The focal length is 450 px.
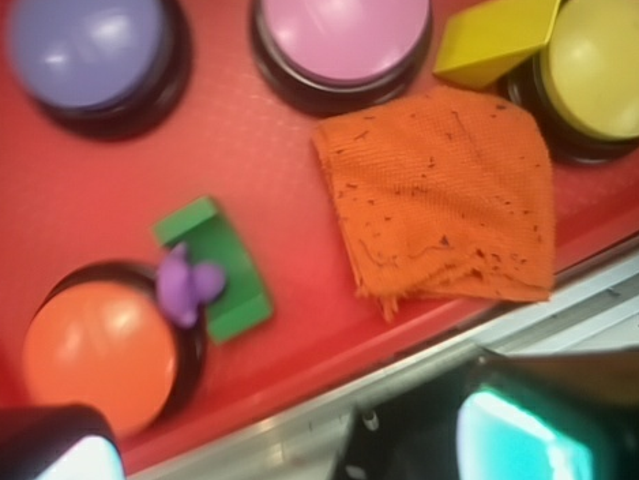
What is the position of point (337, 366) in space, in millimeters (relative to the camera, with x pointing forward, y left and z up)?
(215, -9, -61)

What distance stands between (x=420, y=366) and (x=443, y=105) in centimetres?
12.2

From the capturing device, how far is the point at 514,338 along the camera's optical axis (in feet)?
0.718

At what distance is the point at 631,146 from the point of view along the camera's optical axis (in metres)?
0.214

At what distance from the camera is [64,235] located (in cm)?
21.8

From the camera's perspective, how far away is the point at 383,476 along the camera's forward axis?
0.206 metres

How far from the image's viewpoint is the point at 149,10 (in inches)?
7.63

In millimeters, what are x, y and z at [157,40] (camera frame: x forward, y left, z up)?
(196, 71, 88)

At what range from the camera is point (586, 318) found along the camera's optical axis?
0.220m

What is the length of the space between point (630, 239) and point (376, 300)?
13.1 centimetres

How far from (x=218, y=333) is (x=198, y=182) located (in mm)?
76

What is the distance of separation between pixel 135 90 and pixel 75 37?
0.033 meters

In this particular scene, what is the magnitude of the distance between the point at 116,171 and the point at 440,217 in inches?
6.28

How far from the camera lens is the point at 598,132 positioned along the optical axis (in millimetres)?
203

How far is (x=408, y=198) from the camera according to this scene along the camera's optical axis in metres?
0.211

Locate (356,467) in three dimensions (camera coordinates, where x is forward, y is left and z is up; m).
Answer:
(0.206, -0.018, -0.108)

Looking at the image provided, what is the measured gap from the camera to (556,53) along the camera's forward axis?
0.199 metres

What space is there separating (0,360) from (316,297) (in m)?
0.167
